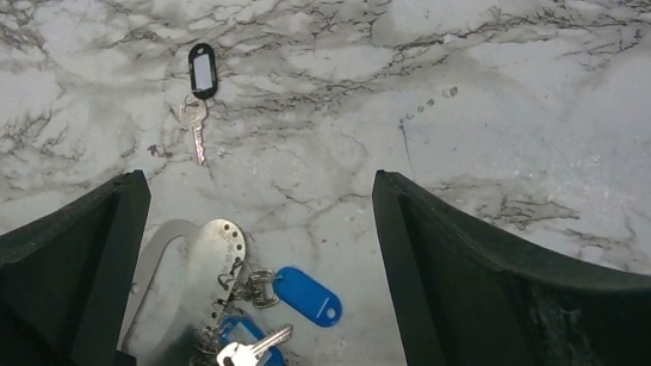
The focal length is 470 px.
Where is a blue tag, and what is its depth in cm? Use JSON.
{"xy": [308, 296], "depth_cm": 30.1}
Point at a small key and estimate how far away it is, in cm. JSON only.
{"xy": [239, 359], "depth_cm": 30.0}
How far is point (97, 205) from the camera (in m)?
0.112
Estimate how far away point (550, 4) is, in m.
0.290
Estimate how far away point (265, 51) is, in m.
0.357
